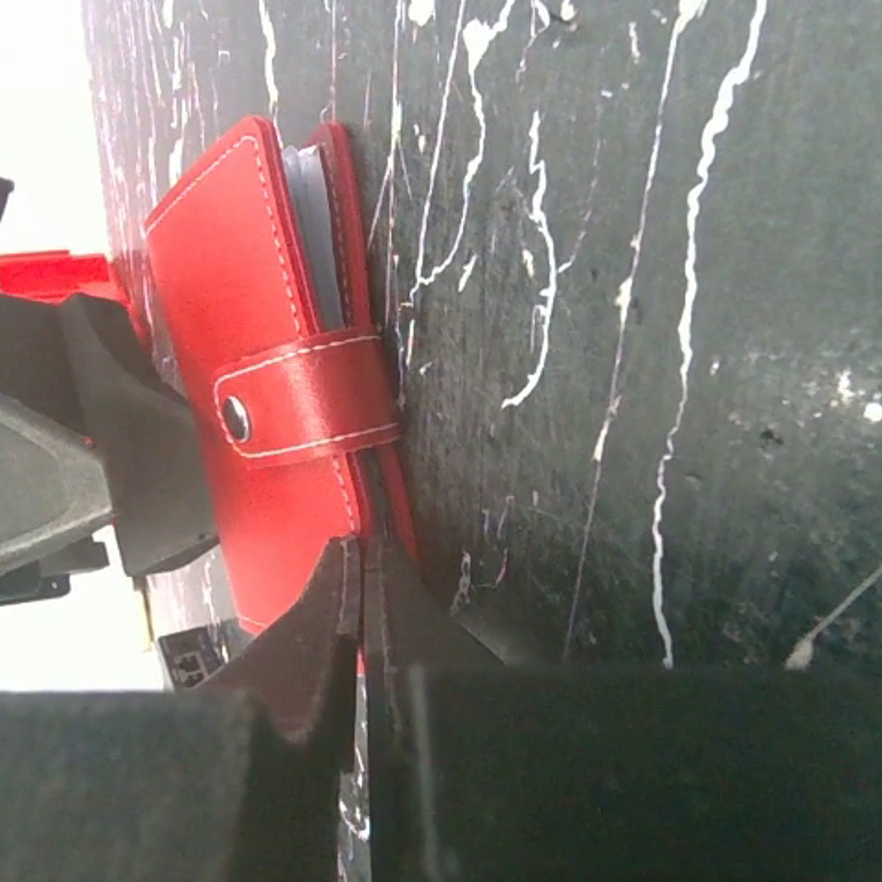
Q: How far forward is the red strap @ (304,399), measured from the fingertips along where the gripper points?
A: 17mm
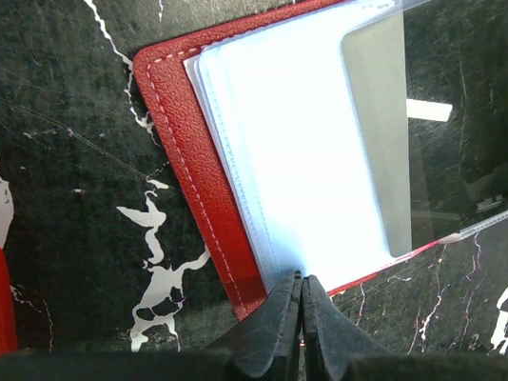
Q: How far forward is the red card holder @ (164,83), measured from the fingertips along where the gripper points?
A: 14mm
